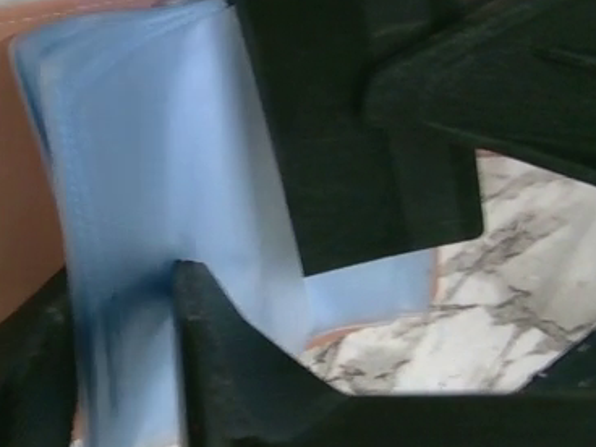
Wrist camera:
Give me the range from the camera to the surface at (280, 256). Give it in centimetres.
Maybe 17.3 centimetres.
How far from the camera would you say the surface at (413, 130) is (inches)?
About 6.3 inches from the camera.
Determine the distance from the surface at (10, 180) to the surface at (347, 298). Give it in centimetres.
Straight line: 9.7 centimetres.
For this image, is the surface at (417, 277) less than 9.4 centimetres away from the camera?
no
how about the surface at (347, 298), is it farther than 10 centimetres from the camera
yes
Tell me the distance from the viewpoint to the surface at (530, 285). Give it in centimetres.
Estimated at 25.8 centimetres.
